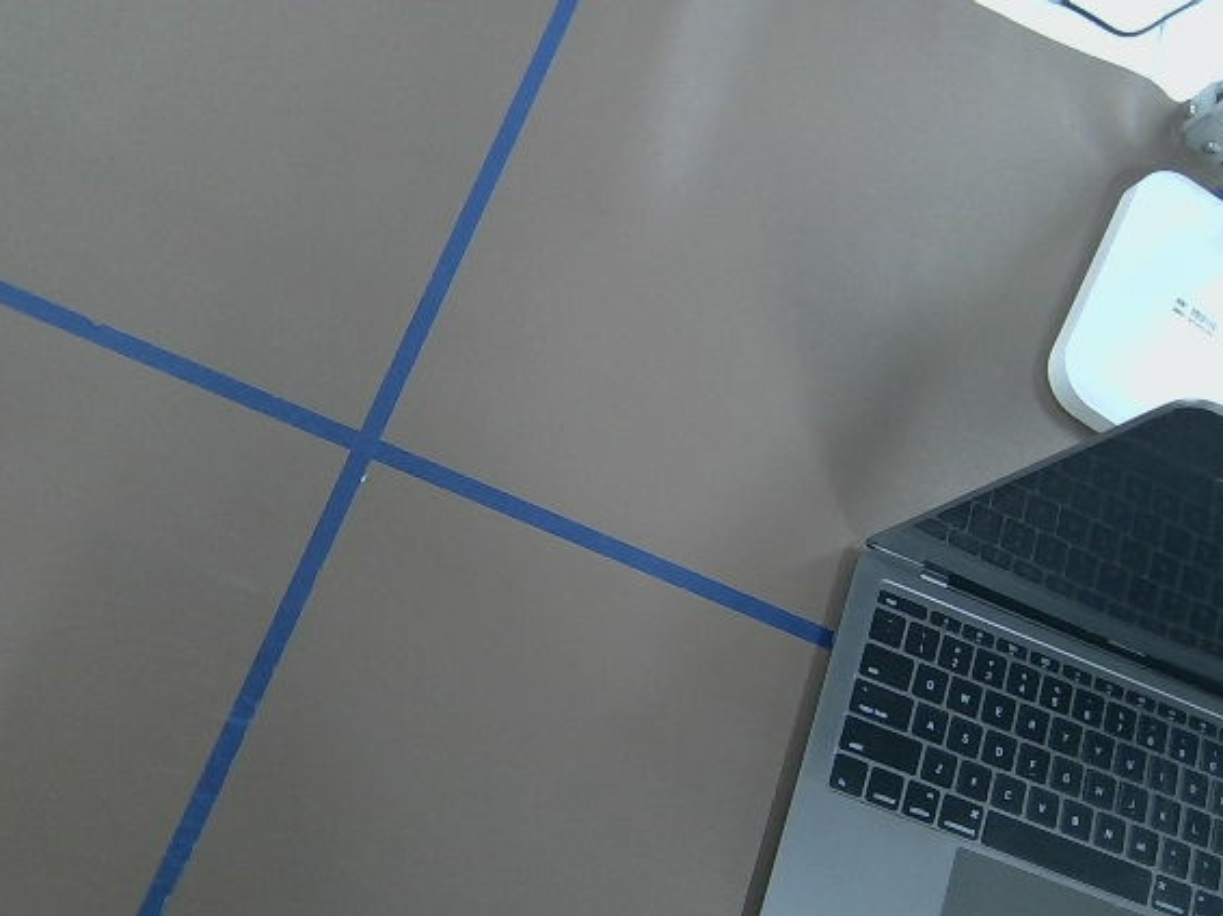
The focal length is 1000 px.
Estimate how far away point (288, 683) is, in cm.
44.6
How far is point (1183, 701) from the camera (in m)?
0.520
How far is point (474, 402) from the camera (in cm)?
48.8
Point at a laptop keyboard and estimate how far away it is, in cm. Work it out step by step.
Pixel: (979, 735)
Endpoints: (1030, 862), (1101, 674)
Span in pixels = √((1101 − 1030)² + (862 − 674)²) = 201 px
True span ≈ 10.3 cm
Depth = focal length × true span / span in pixels = 1000 × 10.3 / 201 = 51.2 cm
